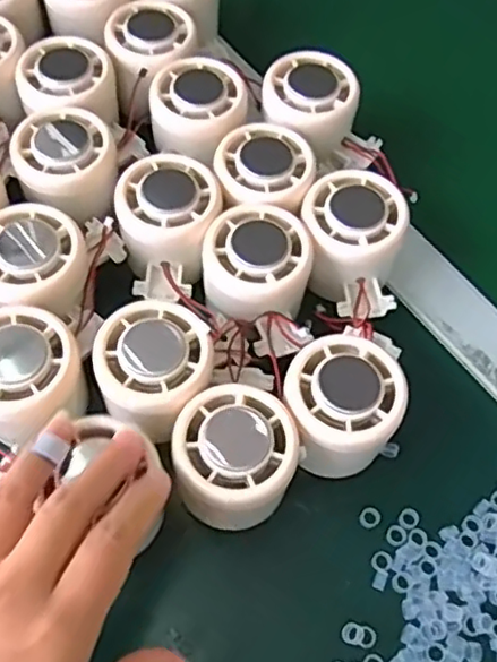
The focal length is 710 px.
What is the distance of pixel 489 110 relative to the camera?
3.016 ft

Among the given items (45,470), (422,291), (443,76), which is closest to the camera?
(45,470)

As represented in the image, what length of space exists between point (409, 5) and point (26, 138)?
0.686 m

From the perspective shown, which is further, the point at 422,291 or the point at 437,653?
the point at 422,291

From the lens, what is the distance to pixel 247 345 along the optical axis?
0.363m

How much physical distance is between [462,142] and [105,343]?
29.75 inches

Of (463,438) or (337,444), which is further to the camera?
(463,438)

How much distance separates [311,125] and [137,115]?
0.343ft

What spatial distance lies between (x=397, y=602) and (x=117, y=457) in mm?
151

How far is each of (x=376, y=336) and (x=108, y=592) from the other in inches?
7.53

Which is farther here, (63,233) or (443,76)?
(443,76)

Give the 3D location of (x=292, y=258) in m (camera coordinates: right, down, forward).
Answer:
(0.022, -0.036, 0.359)

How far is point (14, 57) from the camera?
41.6cm

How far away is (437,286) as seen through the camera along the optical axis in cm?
41.9

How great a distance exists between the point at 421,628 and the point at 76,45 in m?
0.369

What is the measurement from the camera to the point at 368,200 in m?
0.379

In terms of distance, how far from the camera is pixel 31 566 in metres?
0.249

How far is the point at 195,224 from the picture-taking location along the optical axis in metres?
0.367

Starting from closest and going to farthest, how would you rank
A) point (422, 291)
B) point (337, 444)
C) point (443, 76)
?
1. point (337, 444)
2. point (422, 291)
3. point (443, 76)

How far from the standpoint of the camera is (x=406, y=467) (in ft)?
1.192

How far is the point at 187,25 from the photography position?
437mm

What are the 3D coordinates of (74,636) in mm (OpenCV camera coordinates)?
(-60, 104, 239)

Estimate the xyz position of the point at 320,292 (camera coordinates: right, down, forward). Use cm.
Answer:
(4.0, -2.1, 39.1)
